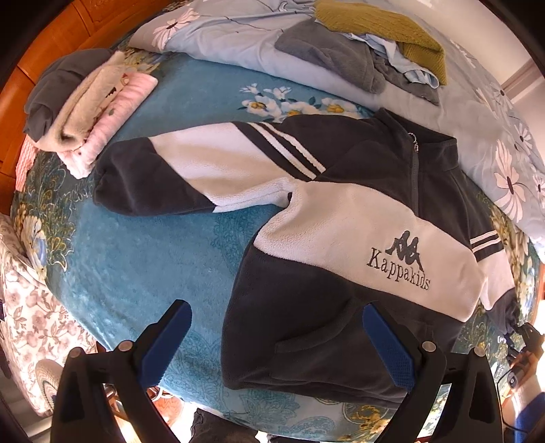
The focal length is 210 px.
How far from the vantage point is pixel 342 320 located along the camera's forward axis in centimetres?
21.0

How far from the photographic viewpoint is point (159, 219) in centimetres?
26.0

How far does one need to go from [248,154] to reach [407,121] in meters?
0.278

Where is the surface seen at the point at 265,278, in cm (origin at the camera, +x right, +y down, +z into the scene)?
(-1.0, 4.4, 21.8)

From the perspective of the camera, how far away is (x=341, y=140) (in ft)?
0.887

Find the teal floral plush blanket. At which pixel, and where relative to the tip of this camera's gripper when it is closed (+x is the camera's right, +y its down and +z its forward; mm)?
(142, 259), offset (-187, -3, 123)

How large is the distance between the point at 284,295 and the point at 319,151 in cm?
19.2

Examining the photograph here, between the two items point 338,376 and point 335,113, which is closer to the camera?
point 338,376

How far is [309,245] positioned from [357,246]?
61mm

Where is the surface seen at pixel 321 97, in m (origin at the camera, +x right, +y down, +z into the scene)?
(0.080, -0.239, 0.298)

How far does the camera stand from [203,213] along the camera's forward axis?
0.856 ft

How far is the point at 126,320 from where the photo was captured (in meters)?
0.243

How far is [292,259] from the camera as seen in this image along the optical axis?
8.52 inches

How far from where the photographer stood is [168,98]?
292mm

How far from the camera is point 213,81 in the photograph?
0.980 ft

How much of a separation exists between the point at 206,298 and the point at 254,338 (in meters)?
0.079
